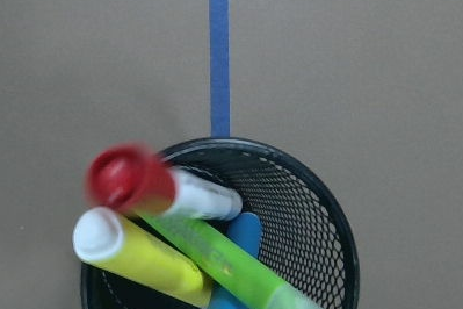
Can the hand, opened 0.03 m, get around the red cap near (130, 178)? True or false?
true
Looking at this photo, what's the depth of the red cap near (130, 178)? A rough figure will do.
around 0.15 m
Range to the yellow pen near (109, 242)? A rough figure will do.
around 0.14 m
